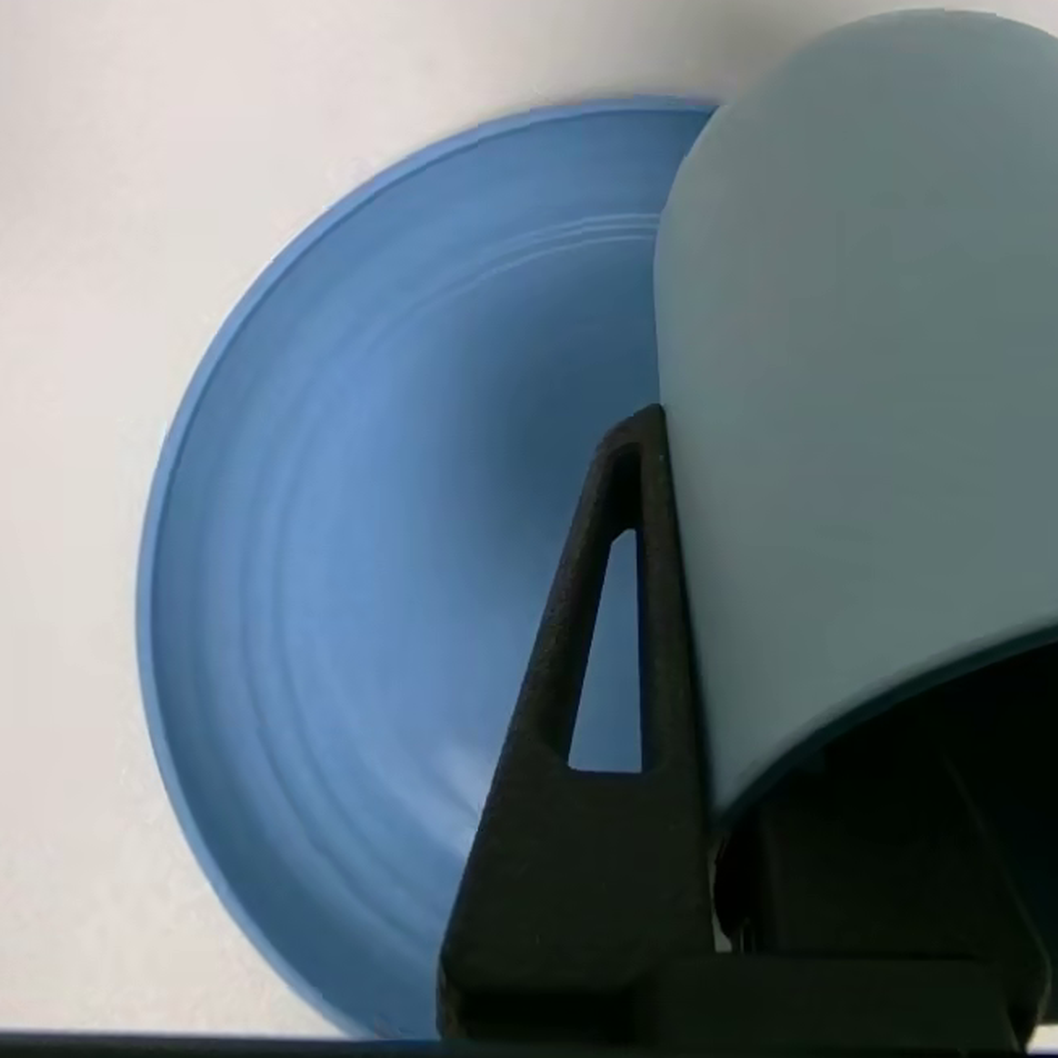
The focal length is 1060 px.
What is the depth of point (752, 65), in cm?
24.7
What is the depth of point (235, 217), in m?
0.24
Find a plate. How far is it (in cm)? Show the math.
Pixel: (426, 365)
Edge pixels: (236, 918), (516, 115)
Size in the image = √((516 − 236)² + (918 − 115)²) = 850 px
Physical size ≈ 16.9 cm
Distance from the camera = focal length × physical size / size in the image = 1060 × 16.9 / 850 = 21.1 cm
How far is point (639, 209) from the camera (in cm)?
22.9
